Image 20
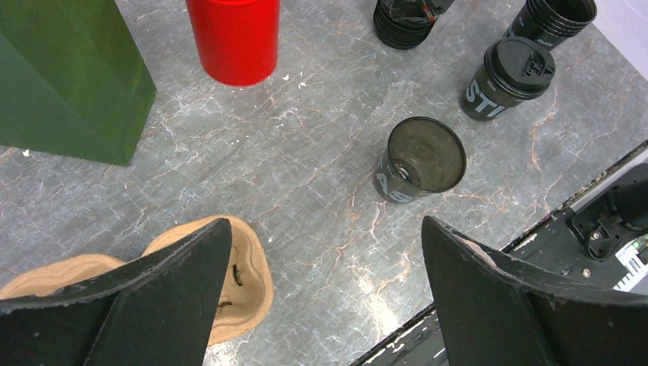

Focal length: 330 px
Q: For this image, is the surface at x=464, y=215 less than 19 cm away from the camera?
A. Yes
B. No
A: B
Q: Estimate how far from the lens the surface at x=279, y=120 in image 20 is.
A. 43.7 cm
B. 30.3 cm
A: A
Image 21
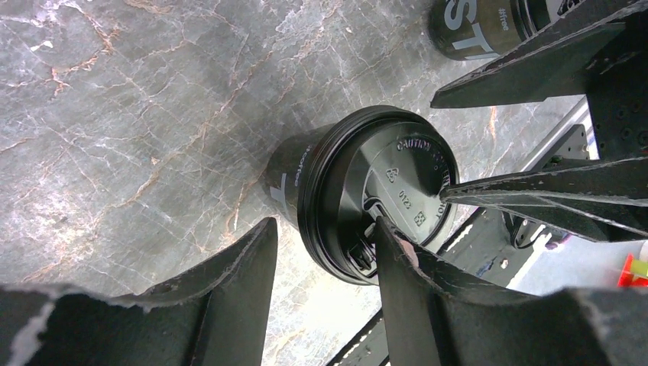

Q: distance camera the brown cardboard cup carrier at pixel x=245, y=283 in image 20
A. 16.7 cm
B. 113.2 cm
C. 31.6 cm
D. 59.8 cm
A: C
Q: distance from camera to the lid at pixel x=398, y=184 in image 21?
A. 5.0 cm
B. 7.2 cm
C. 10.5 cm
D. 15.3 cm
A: D
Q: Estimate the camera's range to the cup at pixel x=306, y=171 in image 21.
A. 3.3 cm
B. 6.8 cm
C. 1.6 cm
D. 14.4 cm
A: D
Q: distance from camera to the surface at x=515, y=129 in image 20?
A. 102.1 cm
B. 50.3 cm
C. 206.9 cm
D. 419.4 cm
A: B
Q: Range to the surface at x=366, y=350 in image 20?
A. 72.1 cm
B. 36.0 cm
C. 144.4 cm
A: B
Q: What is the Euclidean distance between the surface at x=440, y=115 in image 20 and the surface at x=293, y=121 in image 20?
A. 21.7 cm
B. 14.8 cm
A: A
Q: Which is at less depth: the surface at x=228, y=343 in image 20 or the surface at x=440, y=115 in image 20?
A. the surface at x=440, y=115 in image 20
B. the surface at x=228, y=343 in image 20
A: B
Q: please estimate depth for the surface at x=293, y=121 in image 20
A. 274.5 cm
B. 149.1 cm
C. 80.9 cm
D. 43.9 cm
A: D
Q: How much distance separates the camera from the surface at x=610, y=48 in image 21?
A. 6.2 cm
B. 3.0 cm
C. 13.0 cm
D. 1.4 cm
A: C
